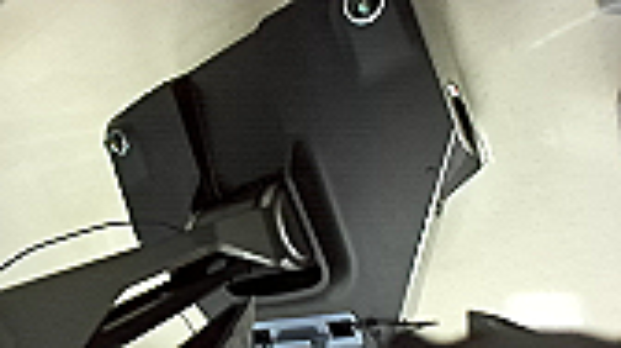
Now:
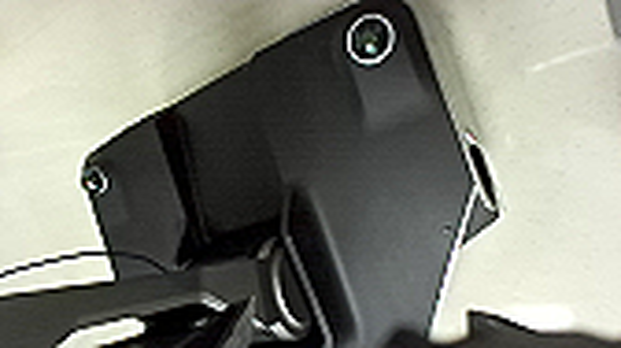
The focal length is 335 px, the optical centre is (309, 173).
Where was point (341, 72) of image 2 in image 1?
[338, 31]
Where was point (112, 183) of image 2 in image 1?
[134, 144]
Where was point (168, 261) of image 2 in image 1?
[184, 209]
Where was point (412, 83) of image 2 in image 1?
[400, 38]
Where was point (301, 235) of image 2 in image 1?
[301, 179]
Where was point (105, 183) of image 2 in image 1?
[125, 146]
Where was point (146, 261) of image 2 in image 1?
[162, 214]
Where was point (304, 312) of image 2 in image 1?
[305, 247]
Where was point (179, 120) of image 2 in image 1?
[193, 86]
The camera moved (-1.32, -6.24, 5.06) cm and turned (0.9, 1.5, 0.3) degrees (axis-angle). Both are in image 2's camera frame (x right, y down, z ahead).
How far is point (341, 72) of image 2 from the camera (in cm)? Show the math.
In image 1: (338, 31)
Lens distortion: small
Without the rotation = (338, 31) rotated by (-0.9, -1.5, -0.3) degrees = (328, 37)
Shift in y = 37 − 72 = -35 px
Pixels from centre = 37 − 173 = -136 px
Depth = (focal length × move down − pixels from centre × move ahead) / shift = (335 × (-6.24) − (-136) × 5.06) / (-35) = (-2090.4 − (-688.16)) / (-35) = -1402.24 / (-35) = 40.1 cm
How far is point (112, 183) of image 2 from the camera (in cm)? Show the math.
In image 1: (134, 144)
Lens distortion: small
Without the rotation = (134, 144) rotated by (-0.9, -1.5, -0.3) degrees = (123, 150)
Shift in y = 150 − 183 = -33 px
Pixels from centre = 150 − 173 = -23 px
Depth = (focal length × move down − pixels from centre × move ahead) / shift = (335 × (-6.24) − (-23) × 5.06) / (-33) = (-2090.4 − (-116.38)) / (-33) = -1974.02 / (-33) = 59.8 cm
